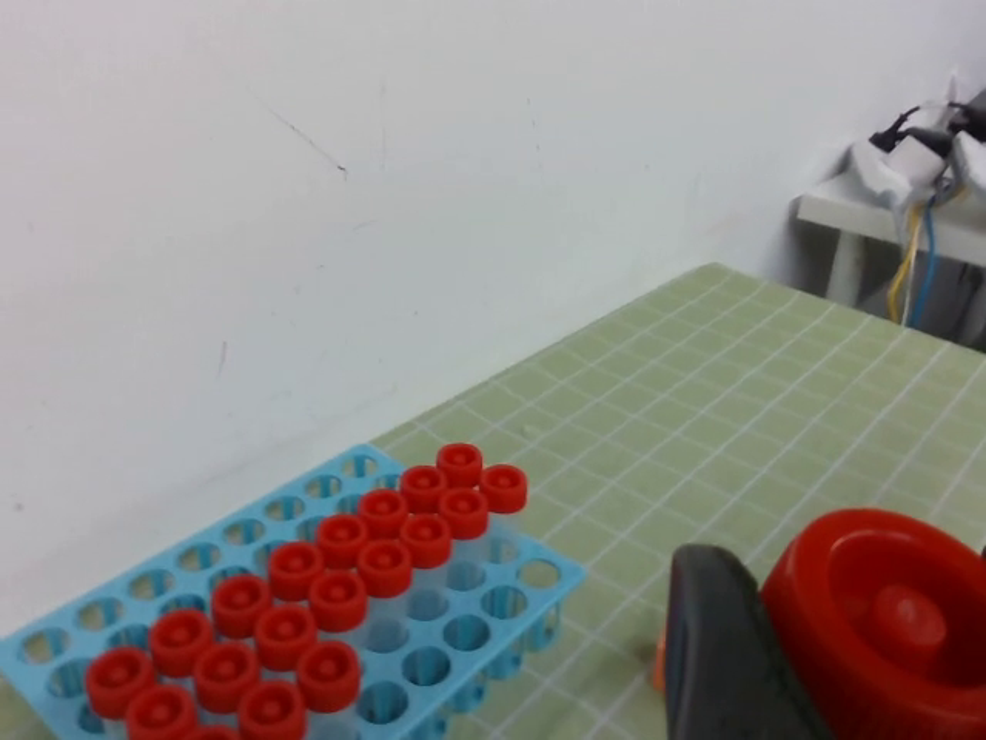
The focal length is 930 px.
1. If the red-capped tube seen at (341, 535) and the cap seen at (120, 671) got mixed up and traded places, where would the cap seen at (120, 671) sit relative to the red-capped tube afterward, left or right?
A. left B. right
B.
2. Which direction, left or right from the camera's perspective, does the cap seen at (120, 671) travel if someone pushes it directly away from the red-capped tube?
A. left B. right
A.
